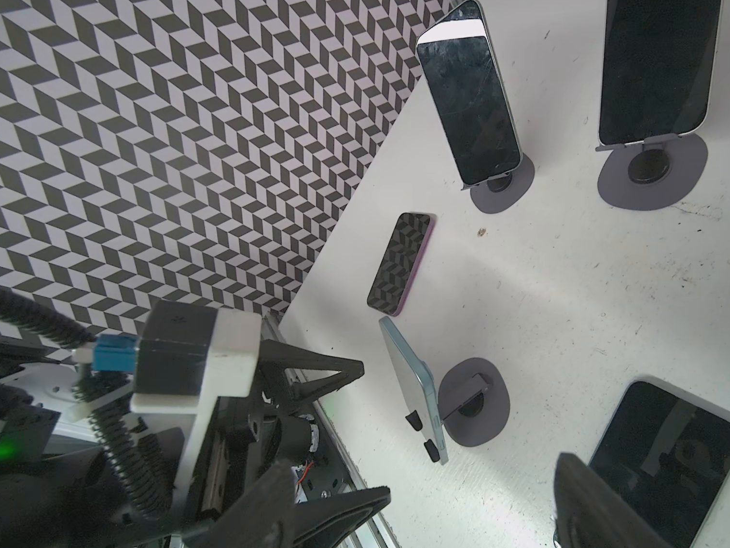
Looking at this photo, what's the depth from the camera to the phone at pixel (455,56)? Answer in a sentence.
I'd say 31.4 centimeters.
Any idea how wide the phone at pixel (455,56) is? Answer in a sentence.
I'd estimate 7.0 centimeters.
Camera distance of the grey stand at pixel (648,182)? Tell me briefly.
Estimated at 30.5 centimeters.
